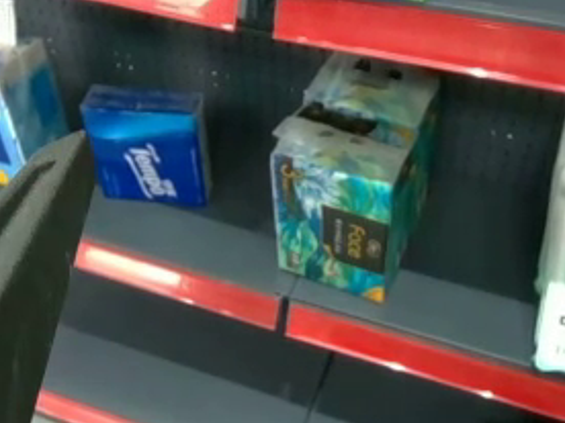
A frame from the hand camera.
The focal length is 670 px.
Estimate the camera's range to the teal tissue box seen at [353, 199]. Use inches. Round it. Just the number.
26

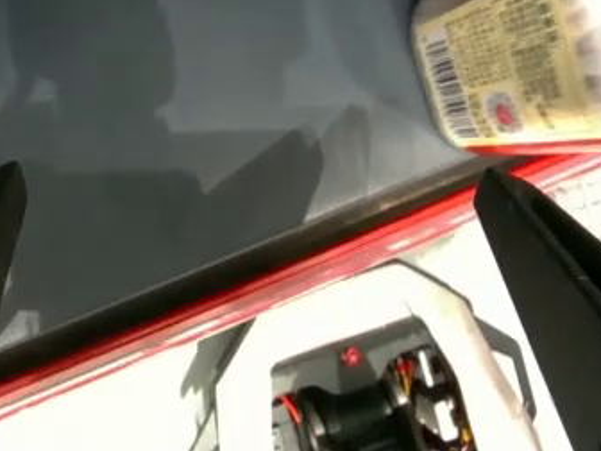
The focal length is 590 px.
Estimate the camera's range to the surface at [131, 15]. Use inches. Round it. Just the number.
6

